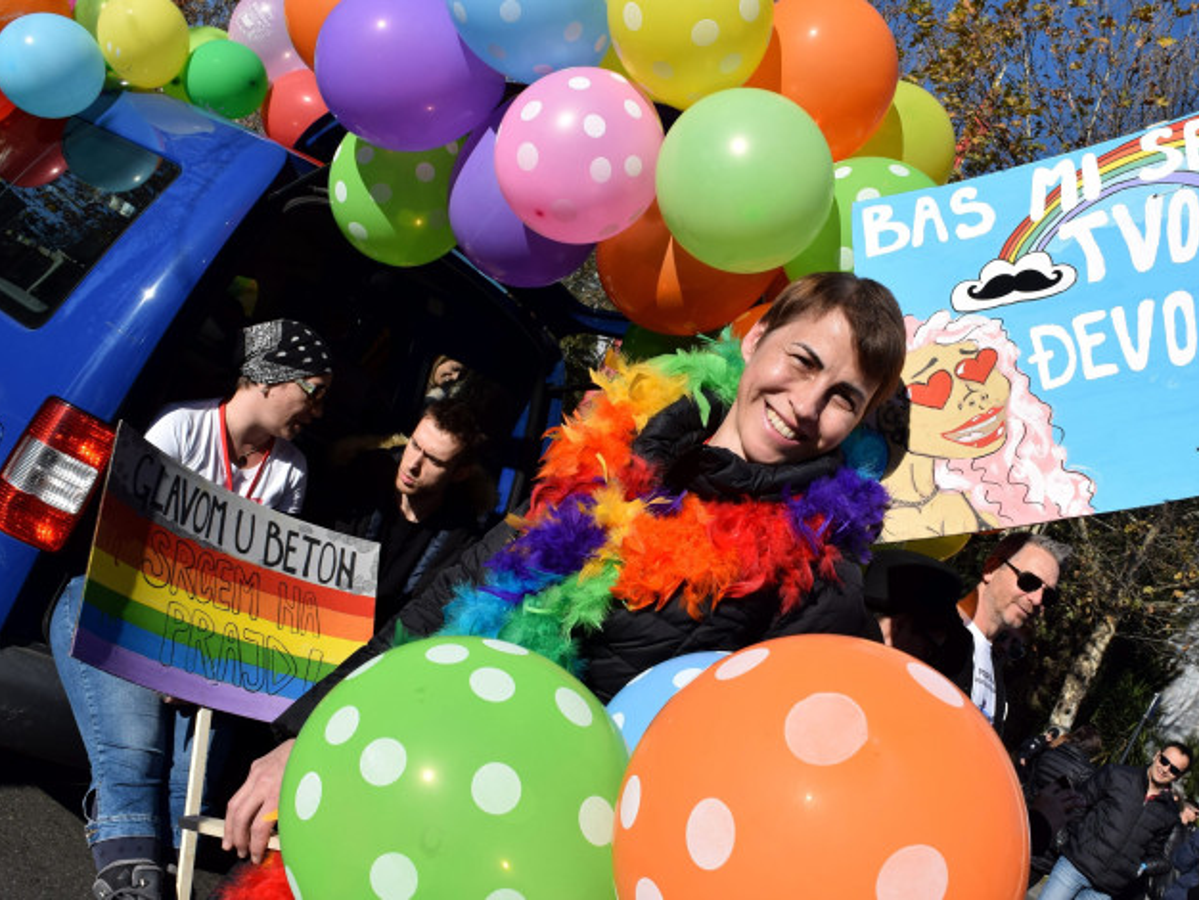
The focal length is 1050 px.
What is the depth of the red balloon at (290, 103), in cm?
399.2
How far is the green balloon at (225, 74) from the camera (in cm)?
374.8
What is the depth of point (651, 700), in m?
1.767
